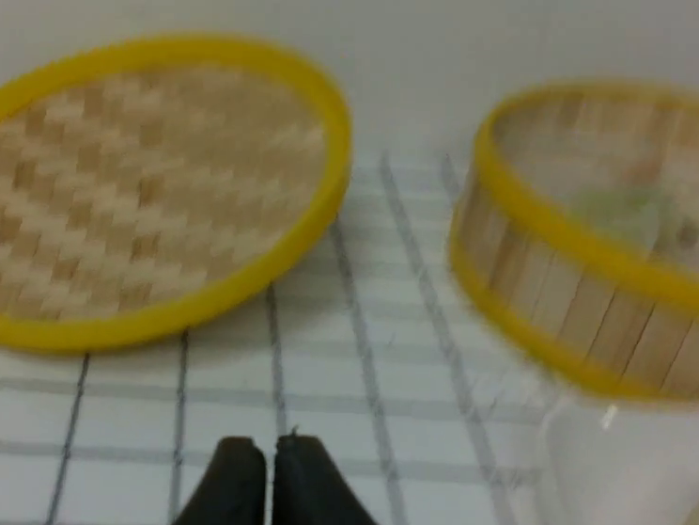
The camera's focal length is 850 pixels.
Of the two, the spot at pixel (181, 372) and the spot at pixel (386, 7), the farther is the spot at pixel (386, 7).
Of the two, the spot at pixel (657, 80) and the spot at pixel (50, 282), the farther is the spot at pixel (657, 80).
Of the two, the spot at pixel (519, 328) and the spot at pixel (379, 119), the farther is the spot at pixel (379, 119).
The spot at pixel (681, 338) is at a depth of 0.42m.
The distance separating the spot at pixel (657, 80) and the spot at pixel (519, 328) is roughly 0.29m.
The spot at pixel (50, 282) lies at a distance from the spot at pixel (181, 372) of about 0.09m.
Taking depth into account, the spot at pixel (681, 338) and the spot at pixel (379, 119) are 0.29m apart.
